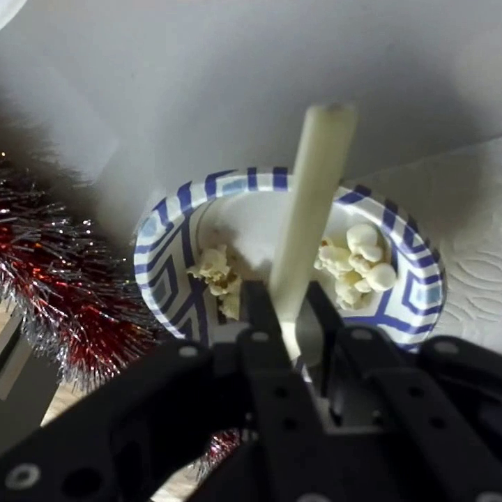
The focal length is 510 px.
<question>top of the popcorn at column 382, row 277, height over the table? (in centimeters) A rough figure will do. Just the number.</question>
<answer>2</answer>
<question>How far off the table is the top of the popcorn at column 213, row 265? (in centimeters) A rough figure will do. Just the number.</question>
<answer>2</answer>
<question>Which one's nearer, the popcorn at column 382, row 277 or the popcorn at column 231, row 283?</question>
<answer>popcorn at column 382, row 277</answer>
